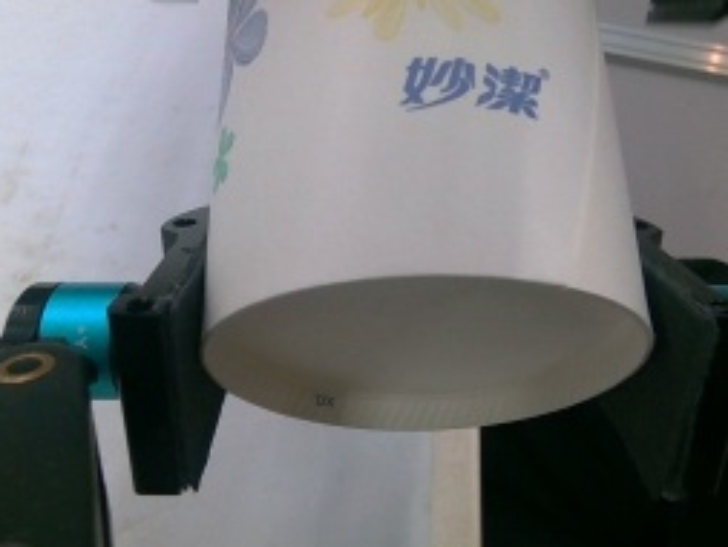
Q1. Which one is closer to the lens, point x=689, y=82 or point x=56, y=214, in this image?
A1. Point x=56, y=214.

Q2. Give me the direct distance from point x=599, y=148 to point x=689, y=82.
A2. 1.263m.

Q3. So how far away from us is point x=38, y=145 in this picture?
A3. 0.243m.

Q4. What is the depth value of point x=277, y=485?
A4. 0.189m.

Q5. Is point x=692, y=110 nearer the camera than point x=720, y=306, or is it the reverse?
A5. Point x=720, y=306.

Q6. How far is point x=277, y=485 to point x=720, y=306?
A6. 0.148m.

Q7. Is the gap between the camera and point x=599, y=148 smaller than 0.036m? Answer yes or no.
A7. No.

